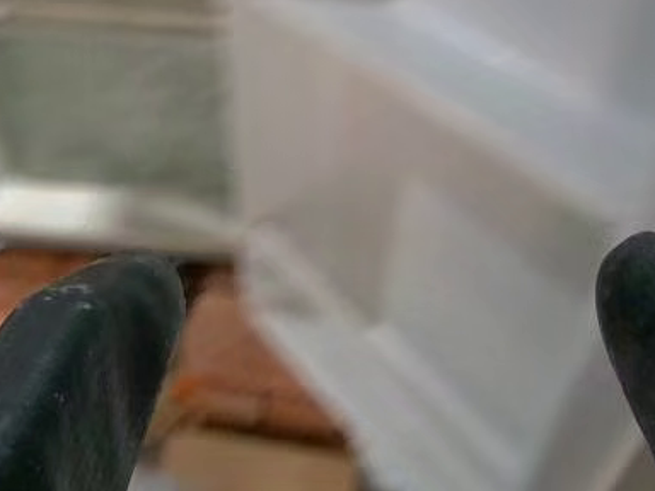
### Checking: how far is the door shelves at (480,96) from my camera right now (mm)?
around 374 mm

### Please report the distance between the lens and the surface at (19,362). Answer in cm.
around 6.6 cm

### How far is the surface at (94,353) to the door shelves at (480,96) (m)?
around 0.335 m

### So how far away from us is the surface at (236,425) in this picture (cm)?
around 86.6 cm

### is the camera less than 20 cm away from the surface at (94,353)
yes

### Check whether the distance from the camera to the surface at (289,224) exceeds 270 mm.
yes

